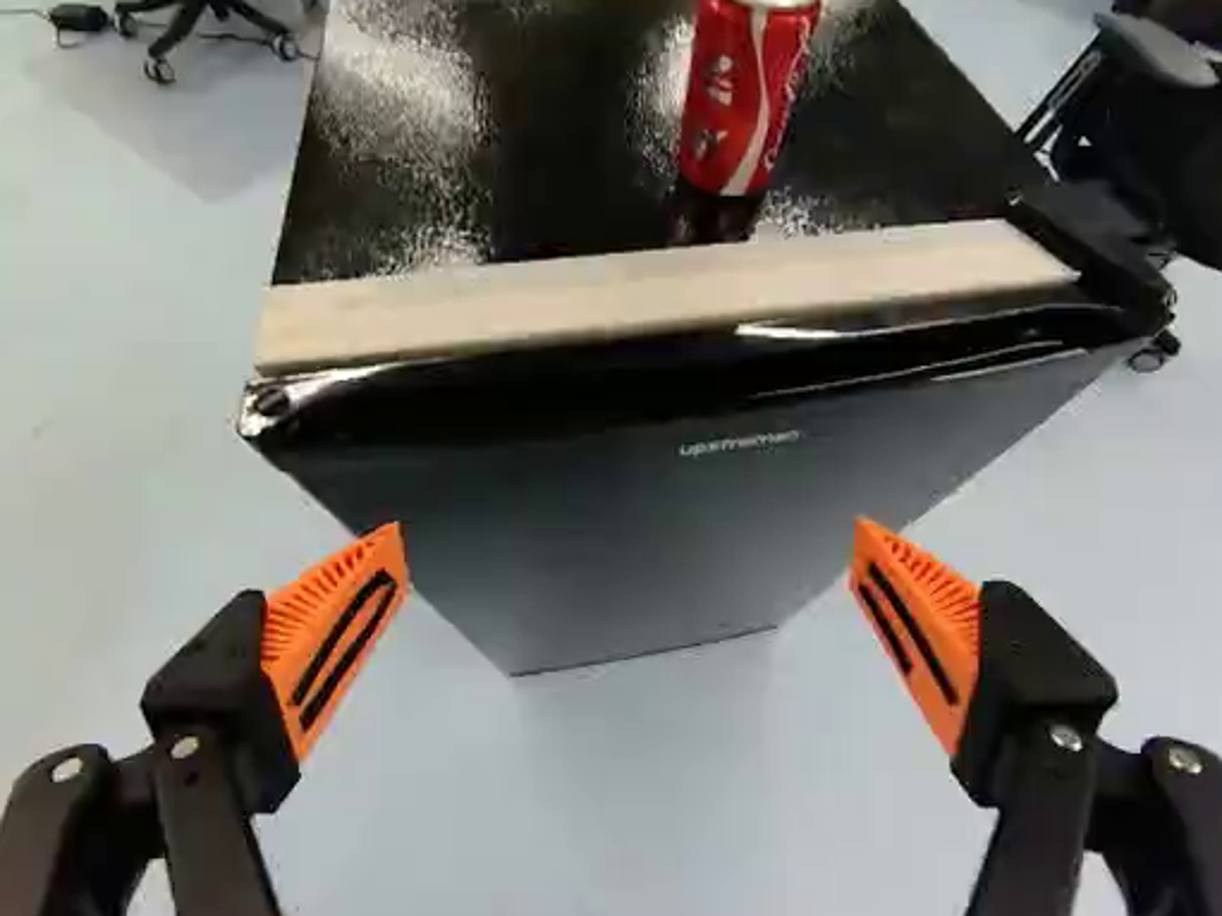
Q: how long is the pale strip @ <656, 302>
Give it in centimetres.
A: 41.8
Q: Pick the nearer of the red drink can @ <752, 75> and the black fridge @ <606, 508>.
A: red drink can
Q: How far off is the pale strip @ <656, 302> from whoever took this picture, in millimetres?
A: 289
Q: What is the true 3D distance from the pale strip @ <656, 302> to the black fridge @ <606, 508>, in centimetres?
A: 14.5
